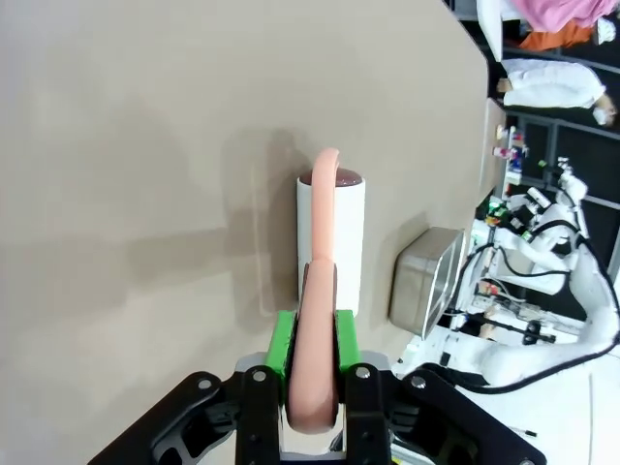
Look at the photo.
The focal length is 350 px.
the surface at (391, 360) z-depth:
21.8 inches
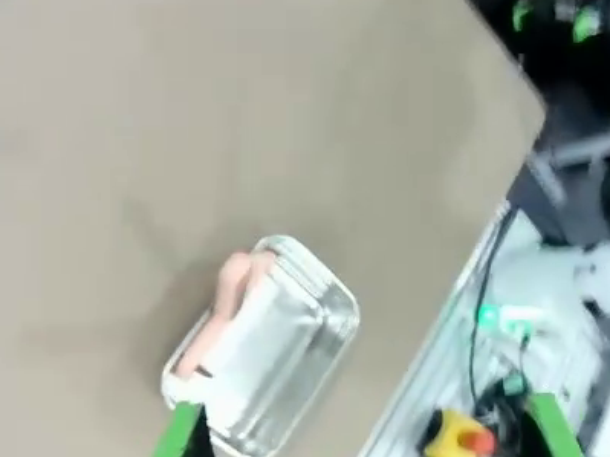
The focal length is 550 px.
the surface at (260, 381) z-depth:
20.6 inches
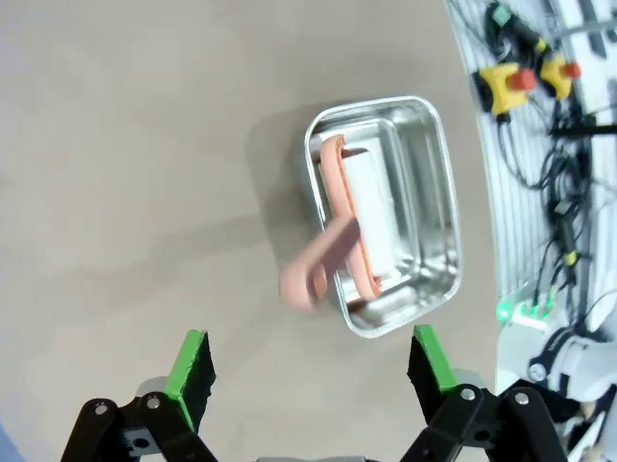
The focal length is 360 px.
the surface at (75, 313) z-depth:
9.8 inches
